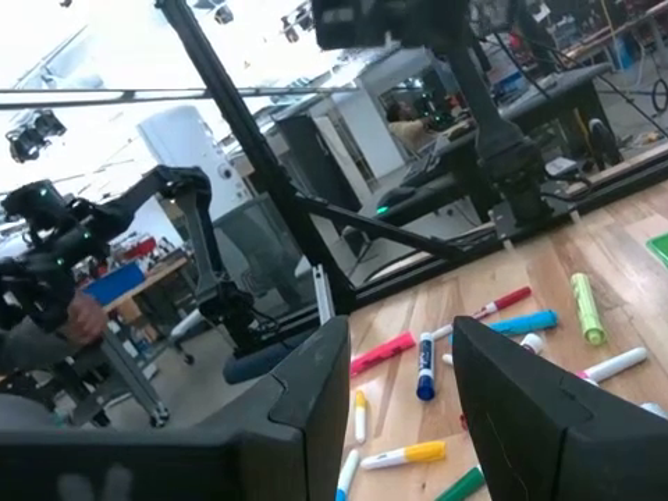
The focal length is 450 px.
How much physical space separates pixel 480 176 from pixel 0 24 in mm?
3925

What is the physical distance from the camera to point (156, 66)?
3831mm

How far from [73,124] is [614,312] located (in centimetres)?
468.7

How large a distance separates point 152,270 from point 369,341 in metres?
3.646

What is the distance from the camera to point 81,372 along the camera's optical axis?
3.653 metres

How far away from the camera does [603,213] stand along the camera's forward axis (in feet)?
2.076

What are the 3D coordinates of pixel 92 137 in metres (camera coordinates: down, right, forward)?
(-1.019, -2.164, 4.185)

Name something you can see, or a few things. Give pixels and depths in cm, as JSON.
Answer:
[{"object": "markers", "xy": [426, 369], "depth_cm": 48.0}]

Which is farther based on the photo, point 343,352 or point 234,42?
point 234,42

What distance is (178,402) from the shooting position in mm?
3645

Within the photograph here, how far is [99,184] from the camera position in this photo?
4.275m

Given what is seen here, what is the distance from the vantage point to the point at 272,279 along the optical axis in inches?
100.80

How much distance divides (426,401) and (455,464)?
0.327 feet

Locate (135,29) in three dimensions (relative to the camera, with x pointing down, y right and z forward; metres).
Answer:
(-1.776, -1.591, 3.732)

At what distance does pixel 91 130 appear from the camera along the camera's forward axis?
417.3 cm

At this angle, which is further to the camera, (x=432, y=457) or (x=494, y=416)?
(x=432, y=457)

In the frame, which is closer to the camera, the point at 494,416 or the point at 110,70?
the point at 494,416

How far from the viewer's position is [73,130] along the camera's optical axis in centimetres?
416.0
